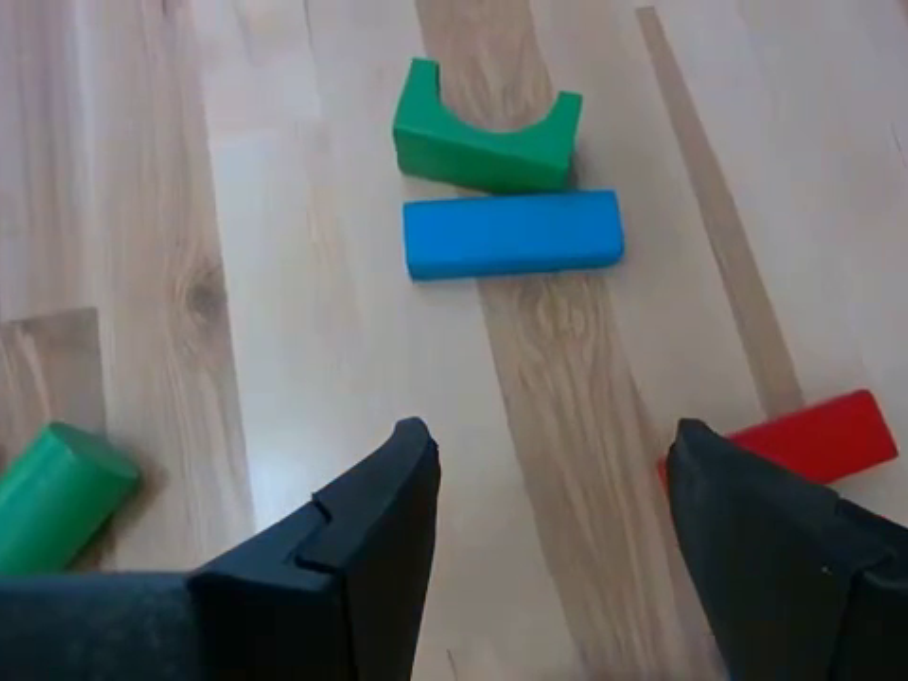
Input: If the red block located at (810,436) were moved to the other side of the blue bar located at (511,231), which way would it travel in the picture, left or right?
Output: left
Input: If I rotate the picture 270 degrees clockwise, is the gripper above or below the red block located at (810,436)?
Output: below
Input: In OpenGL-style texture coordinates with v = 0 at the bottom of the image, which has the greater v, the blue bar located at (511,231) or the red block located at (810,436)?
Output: the blue bar
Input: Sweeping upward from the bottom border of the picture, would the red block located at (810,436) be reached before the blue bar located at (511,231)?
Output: yes
